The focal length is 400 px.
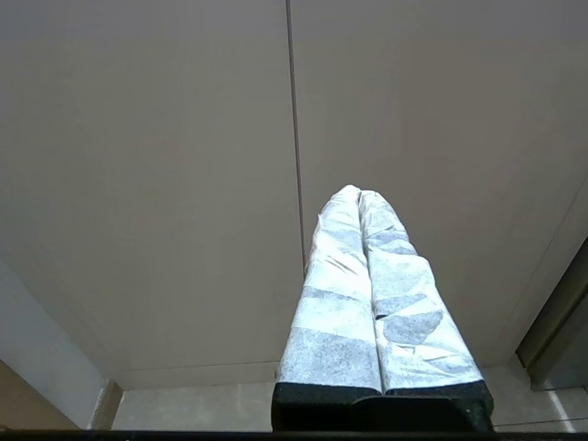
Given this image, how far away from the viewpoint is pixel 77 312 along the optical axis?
966 millimetres

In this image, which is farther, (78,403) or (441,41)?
(78,403)

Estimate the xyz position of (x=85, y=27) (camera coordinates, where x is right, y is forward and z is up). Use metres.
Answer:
(-0.274, 0.548, 0.255)

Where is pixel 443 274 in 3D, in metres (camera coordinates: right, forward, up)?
(0.336, 0.868, -0.120)

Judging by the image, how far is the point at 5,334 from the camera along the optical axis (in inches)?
34.50

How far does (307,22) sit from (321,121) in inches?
5.84

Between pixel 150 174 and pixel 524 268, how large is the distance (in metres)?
0.810

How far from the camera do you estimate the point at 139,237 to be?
0.803 meters

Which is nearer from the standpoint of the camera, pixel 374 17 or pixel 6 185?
pixel 374 17

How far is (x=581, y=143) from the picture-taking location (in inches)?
25.48

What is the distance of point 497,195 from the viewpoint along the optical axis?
2.361ft

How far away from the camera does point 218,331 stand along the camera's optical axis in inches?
40.07

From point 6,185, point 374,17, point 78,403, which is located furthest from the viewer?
point 78,403

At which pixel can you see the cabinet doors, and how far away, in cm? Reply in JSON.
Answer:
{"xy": [176, 152], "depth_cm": 67.4}

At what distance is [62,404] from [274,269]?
0.645 meters

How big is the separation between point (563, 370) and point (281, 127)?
954 millimetres

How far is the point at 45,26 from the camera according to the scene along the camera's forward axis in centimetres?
54.8

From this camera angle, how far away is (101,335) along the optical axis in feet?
3.384
